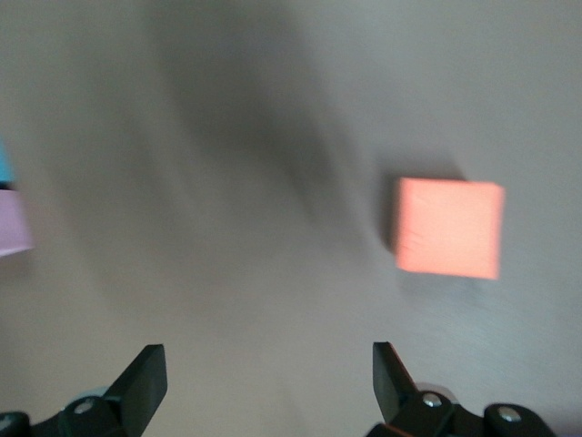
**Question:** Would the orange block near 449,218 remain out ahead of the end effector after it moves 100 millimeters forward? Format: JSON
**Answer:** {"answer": false}

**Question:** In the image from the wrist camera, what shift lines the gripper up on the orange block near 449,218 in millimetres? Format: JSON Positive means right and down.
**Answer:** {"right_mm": 117, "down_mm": -52}

